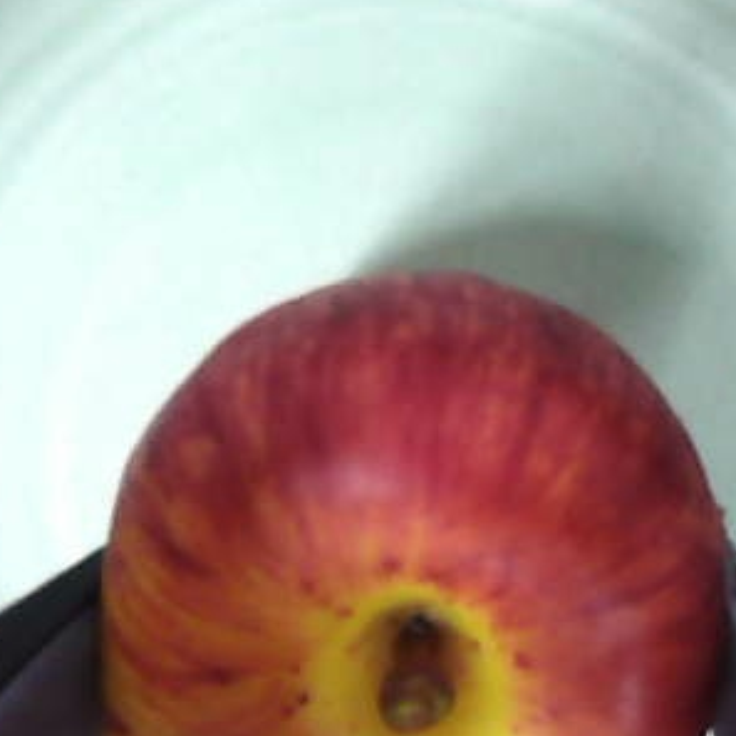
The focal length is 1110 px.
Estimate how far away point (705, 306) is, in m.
0.164
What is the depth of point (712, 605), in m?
0.112
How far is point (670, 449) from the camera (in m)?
0.112
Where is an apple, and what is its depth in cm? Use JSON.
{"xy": [412, 591], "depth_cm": 10.5}
